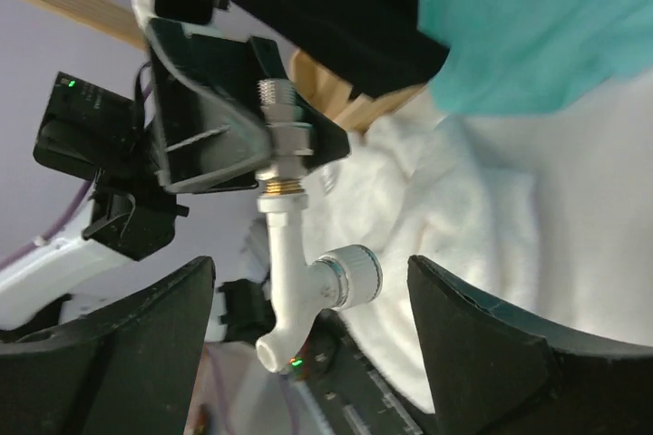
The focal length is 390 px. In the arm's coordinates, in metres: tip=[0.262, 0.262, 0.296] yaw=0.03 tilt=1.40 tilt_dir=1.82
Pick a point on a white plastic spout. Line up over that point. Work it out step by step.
White plastic spout: pixel (338, 283)
Where the gripper would land: (591, 325)
Error right in the image ~ -0.050 m
Error up in the image ~ 0.010 m
Image right, in the arm's axes = (cos(yaw), sin(yaw)) = (cos(0.03), sin(0.03)) = (1.000, 0.030)
Image up, in the arm's axes = (-sin(yaw), cos(yaw)) = (-0.030, 1.000)
Move = error right * image right + error up * image up = -0.050 * (1.000, 0.030) + 0.010 * (-0.030, 1.000) = (-0.050, 0.009) m
New position = tip + move = (0.262, 0.262) + (-0.050, 0.009) = (0.212, 0.271) m
Distance to move = sqrt((-0.050)**2 + 0.009**2) = 0.051 m
Lined up to begin with (within 0.02 m)? 0.051 >= 0.02, so no
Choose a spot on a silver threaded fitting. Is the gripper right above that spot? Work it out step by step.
Silver threaded fitting: pixel (277, 88)
Where the gripper would land: (591, 325)
Error right in the image ~ -0.037 m
Error up in the image ~ 0.111 m
Image right, in the arm's axes = (cos(yaw), sin(yaw)) = (cos(0.03), sin(0.03)) = (1.000, 0.030)
Image up, in the arm's axes = (-sin(yaw), cos(yaw)) = (-0.030, 1.000)
Move = error right * image right + error up * image up = -0.037 * (1.000, 0.030) + 0.111 * (-0.030, 1.000) = (-0.040, 0.110) m
New position = tip + move = (0.262, 0.262) + (-0.040, 0.110) = (0.222, 0.372) m
Distance to move = sqrt((-0.040)**2 + 0.110**2) = 0.117 m
Lined up (within 0.02 m)? 0.117 >= 0.02, so no
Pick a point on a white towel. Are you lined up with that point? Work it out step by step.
White towel: pixel (415, 203)
Where the gripper would land: (591, 325)
Error right in the image ~ -0.091 m
Error up in the image ~ 0.115 m
Image right, in the arm's axes = (cos(yaw), sin(yaw)) = (cos(0.03), sin(0.03)) = (1.000, 0.030)
Image up, in the arm's axes = (-sin(yaw), cos(yaw)) = (-0.030, 1.000)
Move = error right * image right + error up * image up = -0.091 * (1.000, 0.030) + 0.115 * (-0.030, 1.000) = (-0.094, 0.112) m
New position = tip + move = (0.262, 0.262) + (-0.094, 0.112) = (0.168, 0.374) m
Distance to move = sqrt((-0.094)**2 + 0.112**2) = 0.146 m
Lined up (within 0.02 m)? 0.146 >= 0.02, so no
